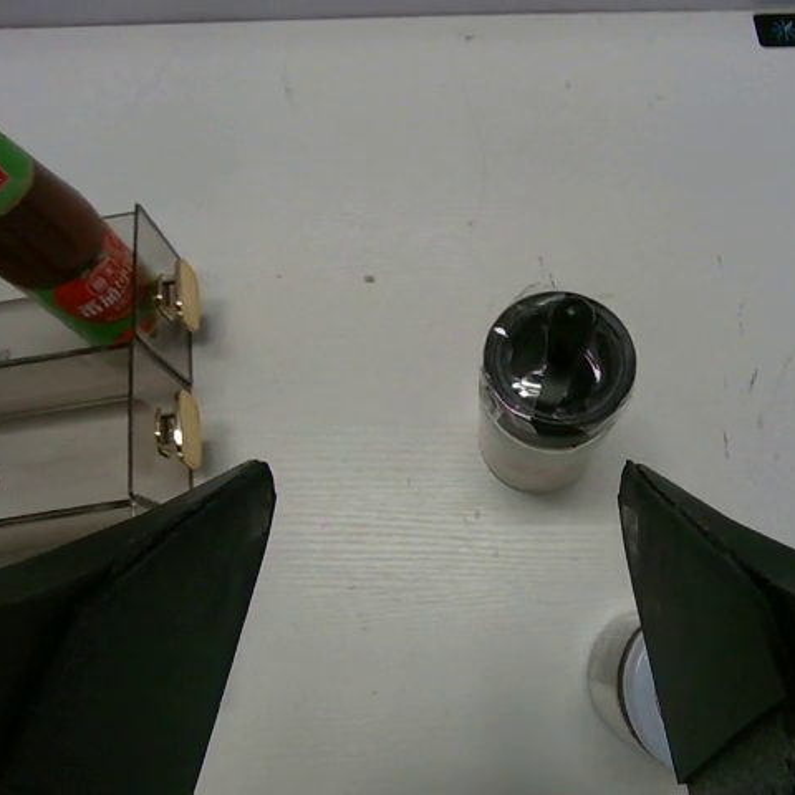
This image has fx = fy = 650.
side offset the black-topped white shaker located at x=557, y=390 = 3.9 centimeters right
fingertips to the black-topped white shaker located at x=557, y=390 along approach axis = 8.3 centimeters
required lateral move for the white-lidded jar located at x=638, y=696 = Right
